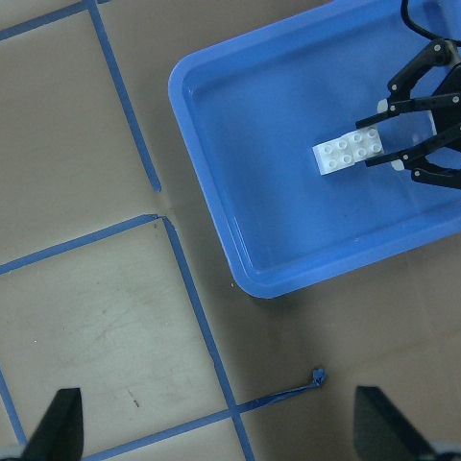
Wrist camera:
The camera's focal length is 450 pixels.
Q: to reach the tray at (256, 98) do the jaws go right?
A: Yes.
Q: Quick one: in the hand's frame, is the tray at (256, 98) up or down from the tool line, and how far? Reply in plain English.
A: The TCP, moving up or down in gripper coordinates to center on the tray at (256, 98), needs to go 166 millimetres up.
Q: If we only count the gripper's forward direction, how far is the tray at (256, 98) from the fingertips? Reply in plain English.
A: Moving straight along its axis, the tool tip reaches the level of the tray at (256, 98) after 347 millimetres.
